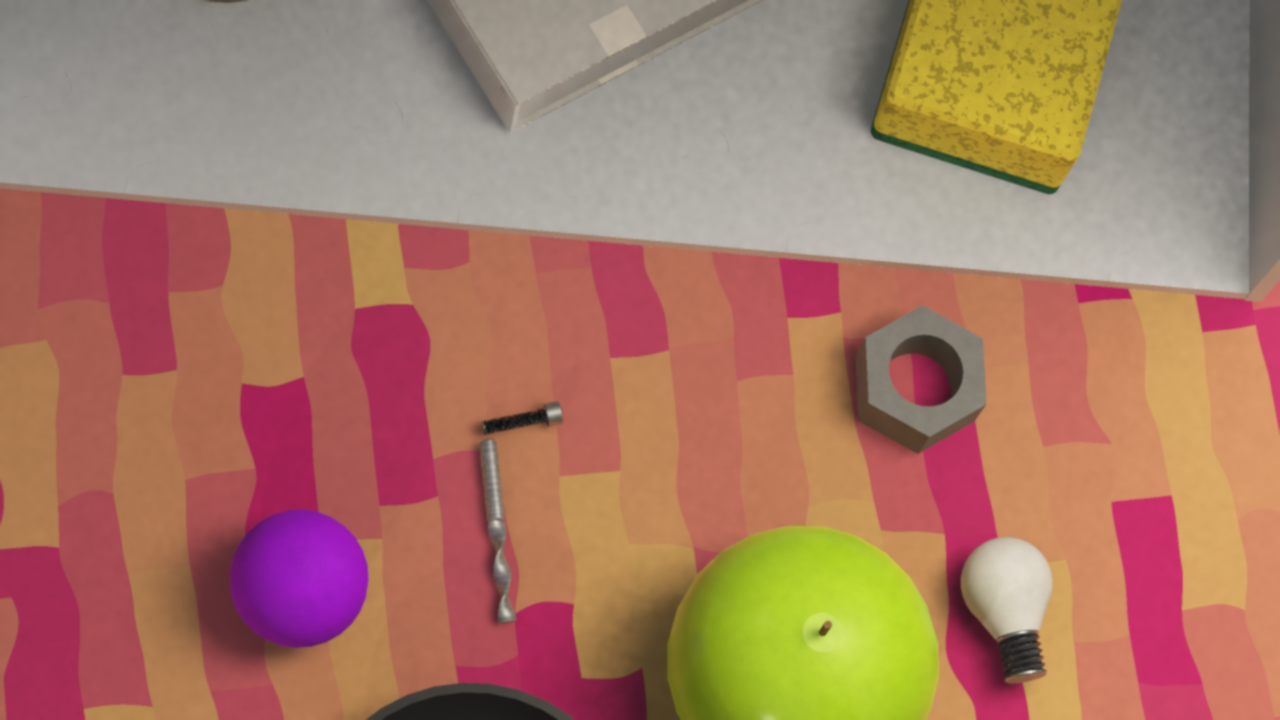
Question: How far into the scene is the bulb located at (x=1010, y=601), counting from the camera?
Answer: 1109 mm.

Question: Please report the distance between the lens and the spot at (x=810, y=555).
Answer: 1060 mm.

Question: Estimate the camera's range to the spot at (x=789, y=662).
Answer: 1044 mm.

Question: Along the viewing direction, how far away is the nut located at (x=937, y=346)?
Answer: 1146 mm.

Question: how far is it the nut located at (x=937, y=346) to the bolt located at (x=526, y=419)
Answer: 136 mm.

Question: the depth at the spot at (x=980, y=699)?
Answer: 1125 mm.

